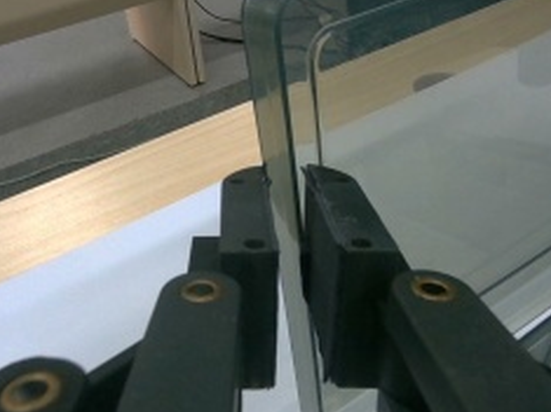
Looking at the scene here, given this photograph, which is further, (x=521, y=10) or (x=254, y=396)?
(x=254, y=396)

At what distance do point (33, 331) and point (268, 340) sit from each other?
0.187m

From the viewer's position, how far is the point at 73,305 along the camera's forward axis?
23.9 centimetres

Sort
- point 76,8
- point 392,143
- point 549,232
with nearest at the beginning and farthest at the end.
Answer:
point 392,143
point 549,232
point 76,8

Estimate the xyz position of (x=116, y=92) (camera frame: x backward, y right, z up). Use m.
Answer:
(-1.694, -0.548, 0.390)

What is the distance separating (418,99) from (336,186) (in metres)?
0.070

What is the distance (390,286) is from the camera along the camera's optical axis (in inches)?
2.86

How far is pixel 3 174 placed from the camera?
137.1 cm

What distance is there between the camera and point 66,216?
0.317 meters

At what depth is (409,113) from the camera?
0.152m

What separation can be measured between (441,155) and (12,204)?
0.277m

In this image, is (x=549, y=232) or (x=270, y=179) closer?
(x=270, y=179)

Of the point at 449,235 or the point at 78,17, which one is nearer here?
the point at 449,235

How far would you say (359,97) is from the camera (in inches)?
5.12

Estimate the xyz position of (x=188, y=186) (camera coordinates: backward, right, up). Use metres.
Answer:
(-0.334, -0.058, 0.013)

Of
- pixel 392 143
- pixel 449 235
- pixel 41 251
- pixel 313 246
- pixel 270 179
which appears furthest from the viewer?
pixel 41 251

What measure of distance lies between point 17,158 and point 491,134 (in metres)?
1.507

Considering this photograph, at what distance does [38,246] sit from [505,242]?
24.9 cm

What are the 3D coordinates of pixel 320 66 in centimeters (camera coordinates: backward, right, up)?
(-11.2, 1.0, 3.1)

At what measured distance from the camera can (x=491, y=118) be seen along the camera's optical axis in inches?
7.00

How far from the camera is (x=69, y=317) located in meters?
0.235

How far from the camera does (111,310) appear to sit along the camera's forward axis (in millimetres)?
237

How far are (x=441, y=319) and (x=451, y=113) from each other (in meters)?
0.116
